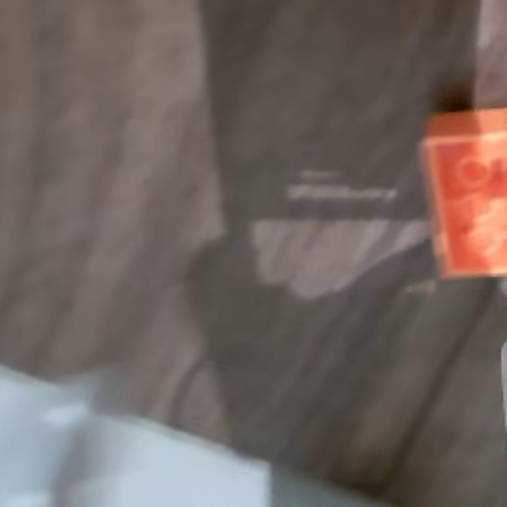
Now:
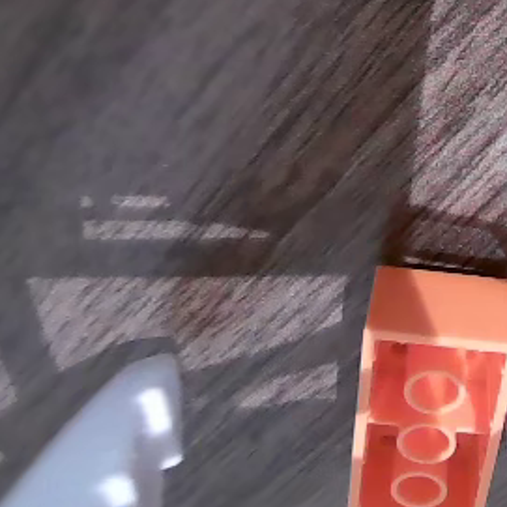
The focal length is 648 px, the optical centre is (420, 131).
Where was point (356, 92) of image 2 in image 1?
[388, 17]
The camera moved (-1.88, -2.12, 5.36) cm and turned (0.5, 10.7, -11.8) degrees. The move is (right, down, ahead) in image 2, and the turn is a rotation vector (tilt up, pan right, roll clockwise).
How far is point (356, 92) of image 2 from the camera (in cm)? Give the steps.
Match in image 1: (388, 17)
Lens distortion: small
Corrected for the turn = (388, 17) rotated by (-0.5, -10.7, 11.8) degrees = (289, 3)
Parallax in y = 3 - 92 = -89 px
Pixels from centre = 3 - 131 = -128 px
Depth = (focal length × move down - pixels from centre × move ahead) / parallax = (648 × (-2.12) - (-128) × 5.36) / (-89) = (-1373.76 - (-686.08)) / (-89) = -687.68 / (-89) = 7.7 cm
